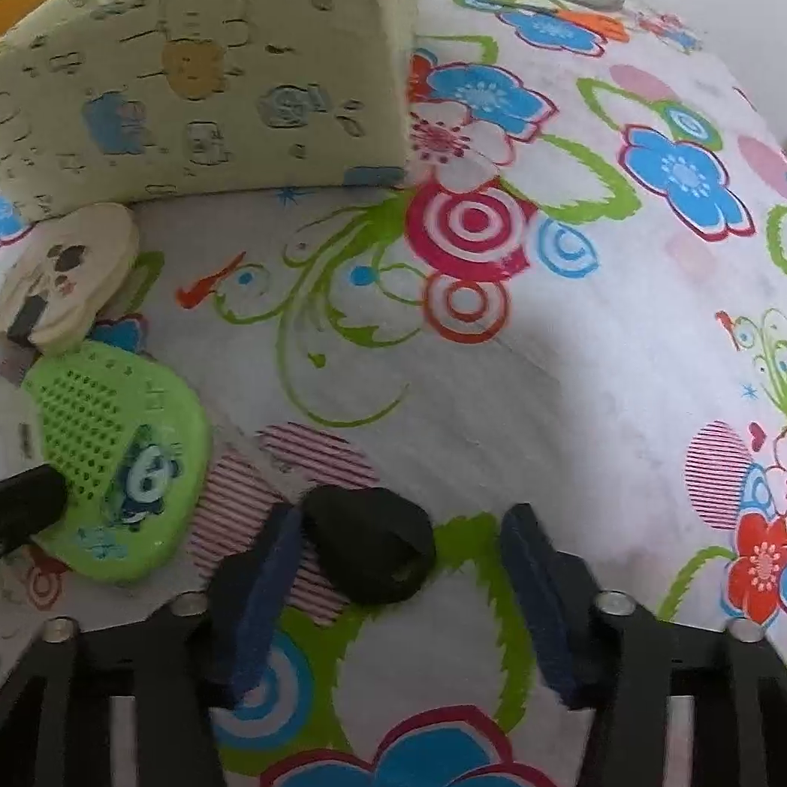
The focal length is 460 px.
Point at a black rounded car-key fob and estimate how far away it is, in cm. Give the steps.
Pixel: (371, 545)
Edges: (316, 551), (433, 531)
Span in pixels = √((433 - 316)² + (551 - 531)²) = 119 px
Real span ≈ 3.2 cm
Distance = focal length × real span / span in pixels = 460 × 3.2 / 119 = 12.4 cm
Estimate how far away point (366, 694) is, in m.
0.105
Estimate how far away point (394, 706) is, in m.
0.104
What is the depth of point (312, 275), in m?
0.154
